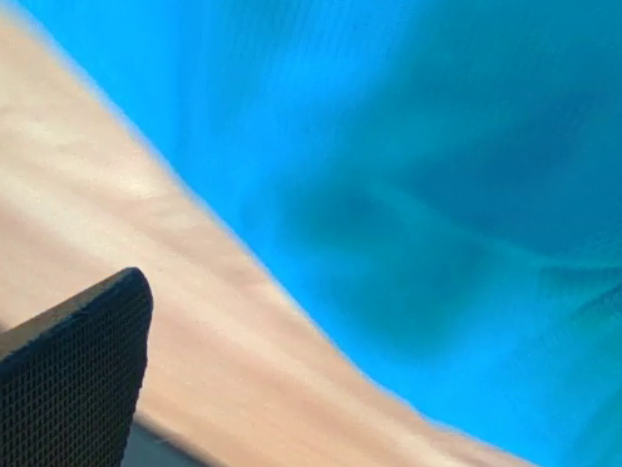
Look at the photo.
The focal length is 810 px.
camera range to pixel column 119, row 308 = 0.138 m
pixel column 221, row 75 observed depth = 0.164 m
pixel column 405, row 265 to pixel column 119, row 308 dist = 0.062 m
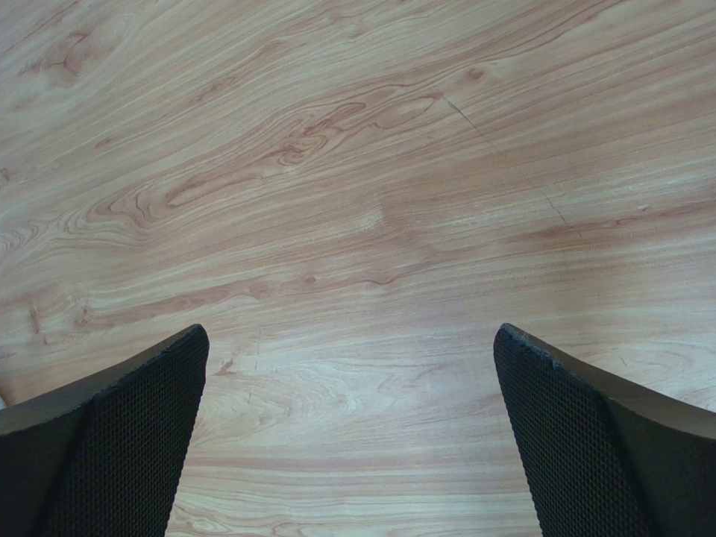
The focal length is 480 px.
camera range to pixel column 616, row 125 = 0.271 m
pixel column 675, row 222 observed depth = 0.257 m
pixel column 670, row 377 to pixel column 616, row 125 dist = 0.142 m
